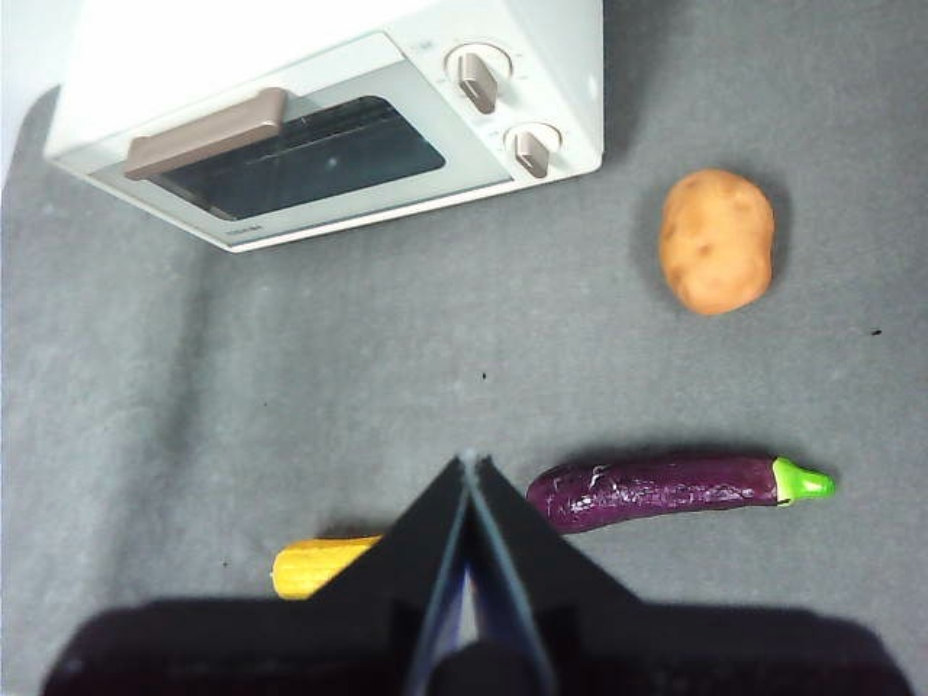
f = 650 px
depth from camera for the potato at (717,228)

37.7 centimeters

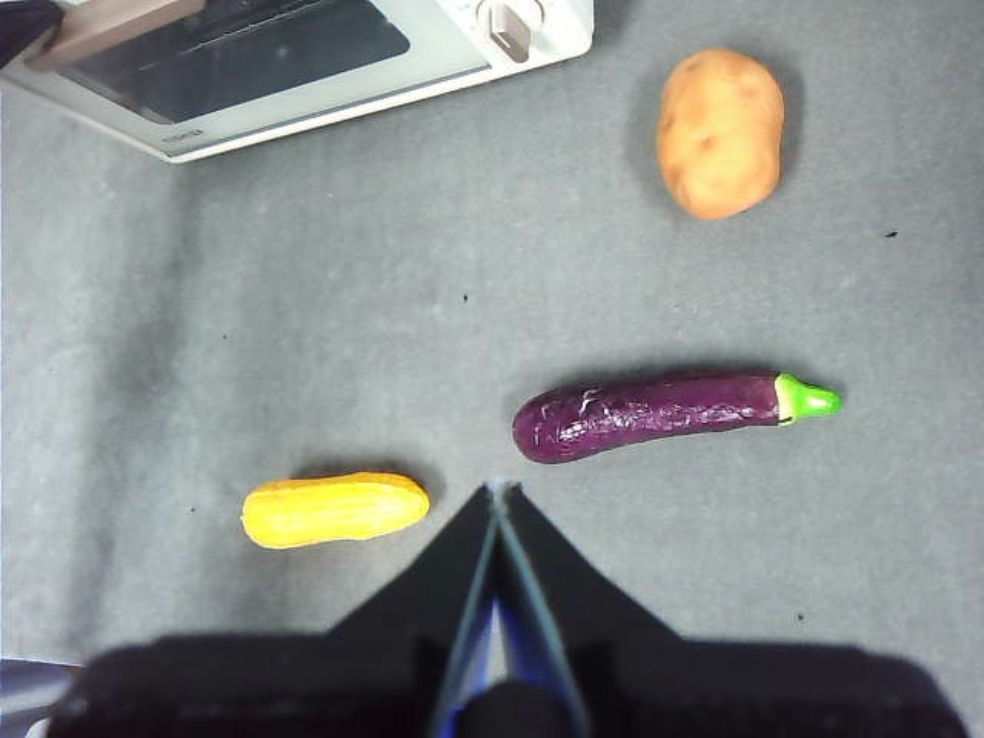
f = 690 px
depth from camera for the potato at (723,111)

35.2 centimeters

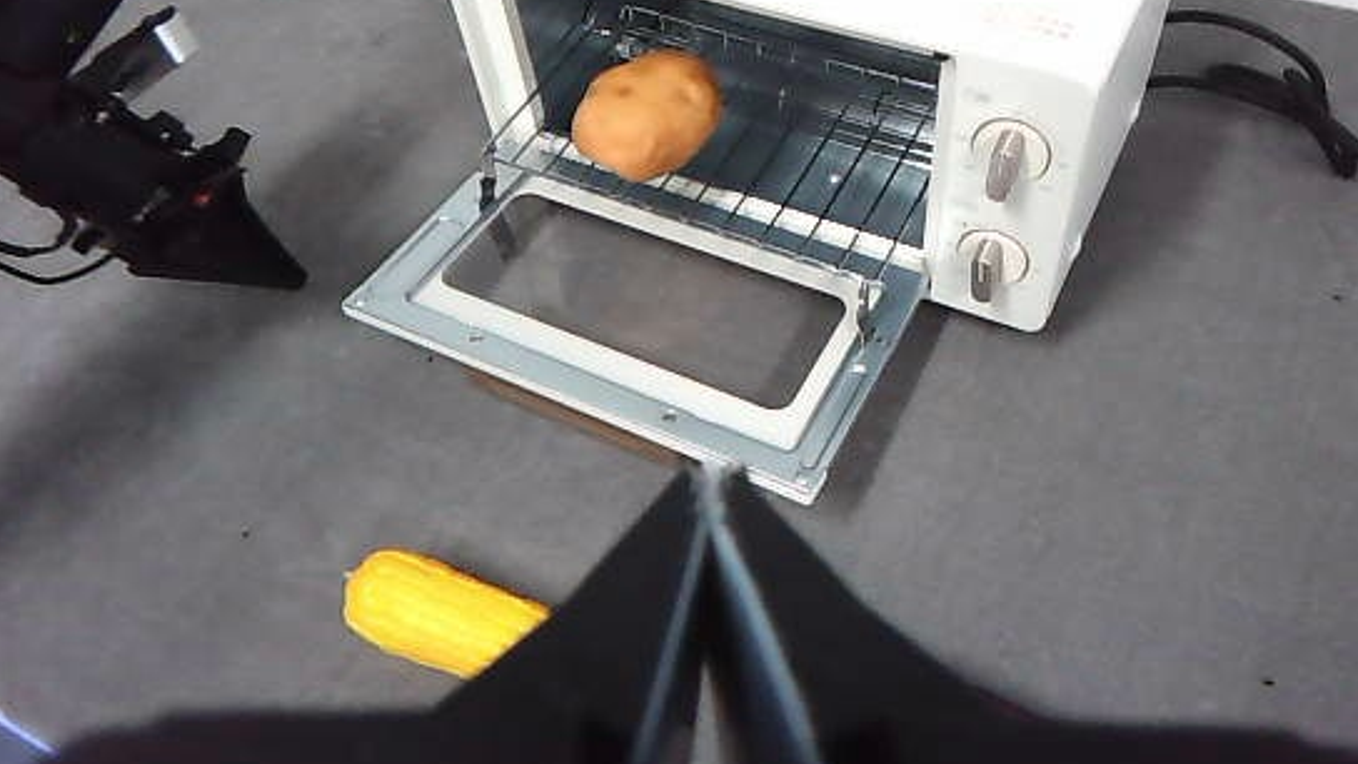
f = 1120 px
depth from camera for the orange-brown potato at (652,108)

59.2 centimeters

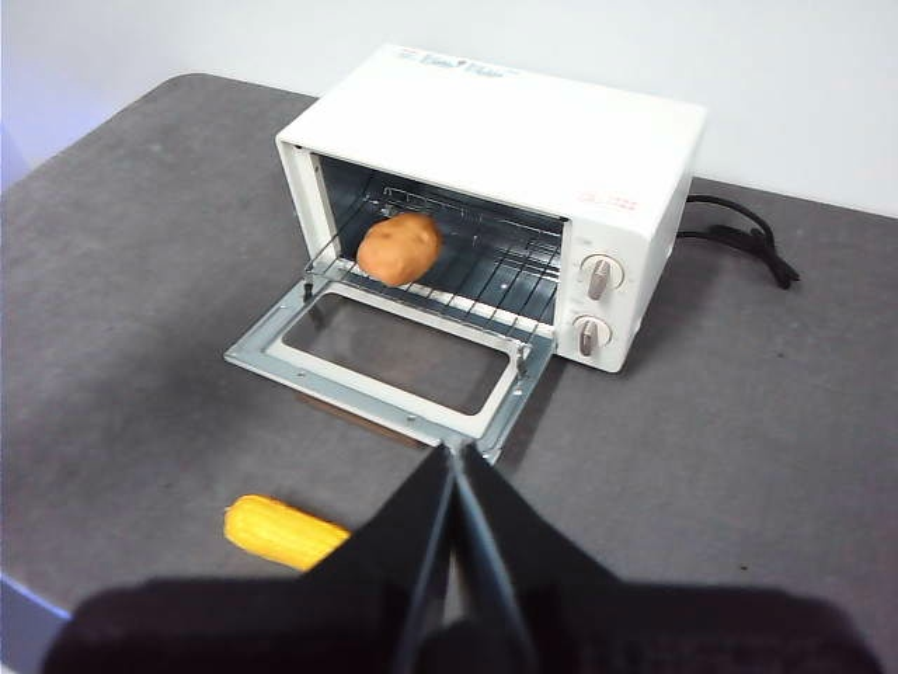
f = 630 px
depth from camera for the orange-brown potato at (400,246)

59.1 centimeters

